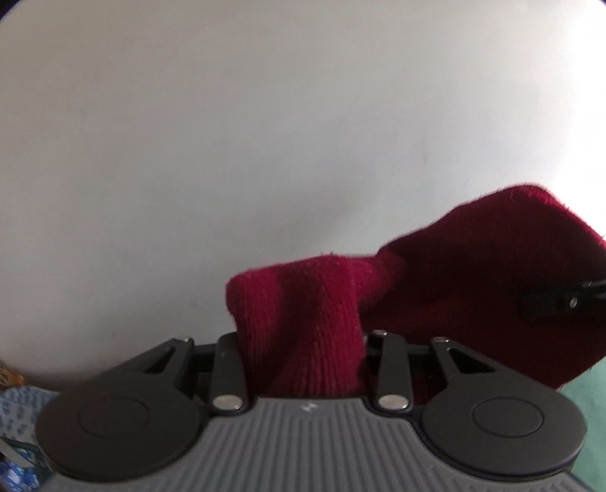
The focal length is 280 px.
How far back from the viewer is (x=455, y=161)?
0.27 metres

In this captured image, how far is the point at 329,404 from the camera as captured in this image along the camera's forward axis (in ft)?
0.21

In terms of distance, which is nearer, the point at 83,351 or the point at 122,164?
the point at 122,164

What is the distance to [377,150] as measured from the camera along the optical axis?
241 millimetres

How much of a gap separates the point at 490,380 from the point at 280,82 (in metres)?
0.22

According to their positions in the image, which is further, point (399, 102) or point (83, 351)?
point (83, 351)

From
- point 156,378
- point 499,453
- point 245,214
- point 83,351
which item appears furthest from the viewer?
point 83,351

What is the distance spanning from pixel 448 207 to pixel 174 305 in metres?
0.33

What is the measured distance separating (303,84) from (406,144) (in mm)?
112

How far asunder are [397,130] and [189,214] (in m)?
0.20

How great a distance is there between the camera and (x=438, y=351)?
88 mm

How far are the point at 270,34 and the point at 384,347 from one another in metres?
0.21

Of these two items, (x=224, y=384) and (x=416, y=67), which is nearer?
(x=224, y=384)

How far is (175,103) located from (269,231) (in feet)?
0.47

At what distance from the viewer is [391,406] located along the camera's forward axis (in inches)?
2.44

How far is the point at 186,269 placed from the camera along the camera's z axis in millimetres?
266

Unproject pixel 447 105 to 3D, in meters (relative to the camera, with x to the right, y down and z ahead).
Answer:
(0.130, -0.145, 0.224)

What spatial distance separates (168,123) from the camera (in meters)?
0.18

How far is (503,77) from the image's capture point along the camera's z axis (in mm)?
210

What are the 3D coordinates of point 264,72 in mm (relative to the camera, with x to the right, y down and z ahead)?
(-36, -138, 179)

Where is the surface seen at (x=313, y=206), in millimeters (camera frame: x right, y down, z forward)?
(0, -46, 260)

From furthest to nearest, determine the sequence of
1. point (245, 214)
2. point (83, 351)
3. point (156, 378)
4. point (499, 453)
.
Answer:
point (83, 351) > point (245, 214) > point (156, 378) > point (499, 453)

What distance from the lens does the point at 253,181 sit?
232 millimetres
